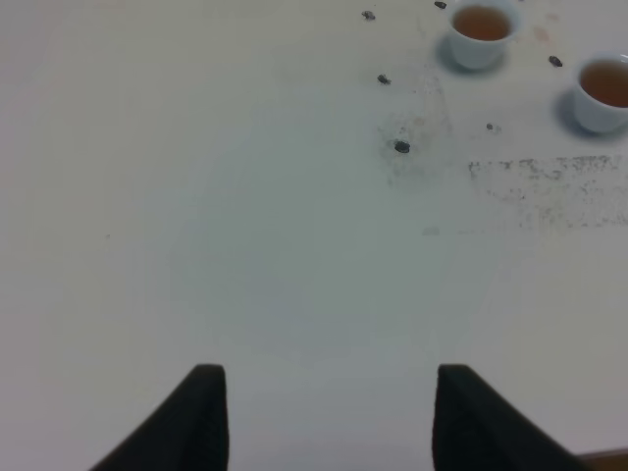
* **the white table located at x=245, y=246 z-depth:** 38.1 centimetres
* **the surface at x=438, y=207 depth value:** 40.5 centimetres
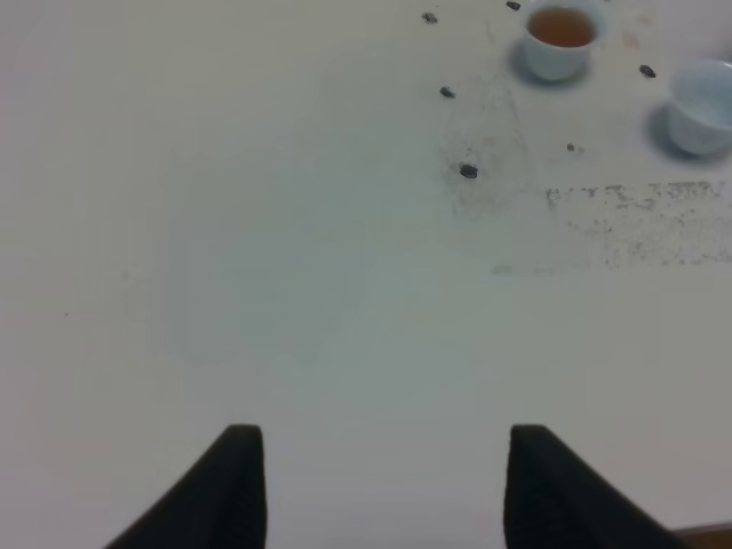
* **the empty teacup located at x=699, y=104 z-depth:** 44.5 centimetres
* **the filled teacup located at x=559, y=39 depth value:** 46.8 centimetres
